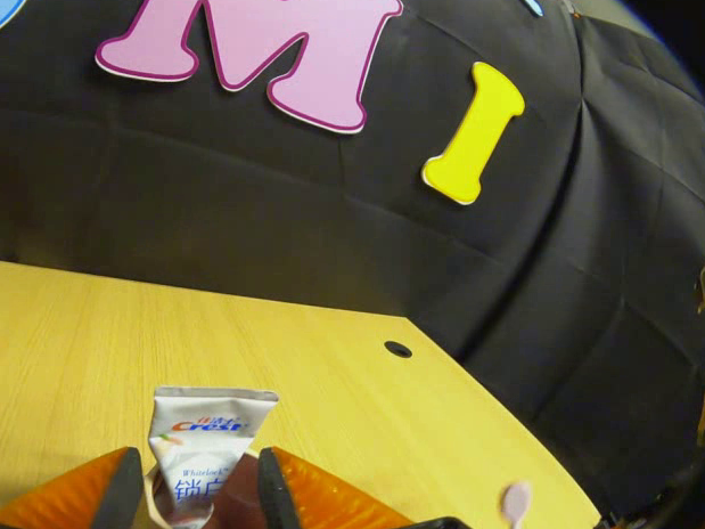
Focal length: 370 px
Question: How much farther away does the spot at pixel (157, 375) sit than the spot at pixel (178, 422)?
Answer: about 185 mm

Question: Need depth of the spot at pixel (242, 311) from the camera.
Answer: about 497 mm

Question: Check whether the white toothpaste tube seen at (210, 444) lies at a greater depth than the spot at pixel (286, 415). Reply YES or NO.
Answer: NO

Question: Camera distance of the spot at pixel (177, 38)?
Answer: about 309 mm

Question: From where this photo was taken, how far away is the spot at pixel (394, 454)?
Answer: about 341 mm

